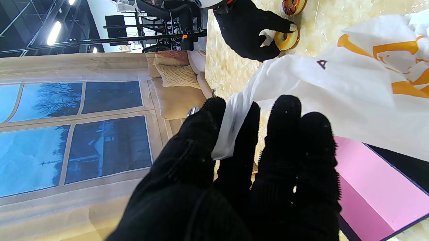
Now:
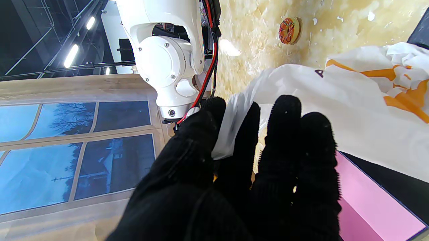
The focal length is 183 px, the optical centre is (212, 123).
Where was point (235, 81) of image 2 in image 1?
[232, 60]
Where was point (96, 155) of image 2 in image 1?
[86, 138]
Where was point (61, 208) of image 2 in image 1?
[51, 193]
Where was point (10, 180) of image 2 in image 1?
out of view
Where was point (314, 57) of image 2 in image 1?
[320, 30]
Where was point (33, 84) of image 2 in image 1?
[12, 63]
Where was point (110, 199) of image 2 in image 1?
[103, 182]
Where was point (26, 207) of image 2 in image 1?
[13, 192]
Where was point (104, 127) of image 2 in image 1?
[93, 108]
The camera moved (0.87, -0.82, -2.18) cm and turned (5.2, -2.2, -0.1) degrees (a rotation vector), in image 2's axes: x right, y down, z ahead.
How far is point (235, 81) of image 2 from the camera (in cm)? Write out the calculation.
In image 1: (232, 60)
Lens distortion: small
With the camera's turn undone = (232, 60) rotated by (-5.2, 2.2, 0.1) degrees = (239, 78)
Shift in x = 239 - 235 = 4 px, too small to triangulate
Depth ≈ 66.1 cm
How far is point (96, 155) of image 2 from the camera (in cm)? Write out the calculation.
In image 1: (86, 138)
Lens distortion: small
With the camera's turn undone = (86, 138) rotated by (-5.2, 2.2, 0.1) degrees = (95, 154)
Shift in x = 95 - 96 = -1 px, too small to triangulate
Depth ≈ 60.2 cm
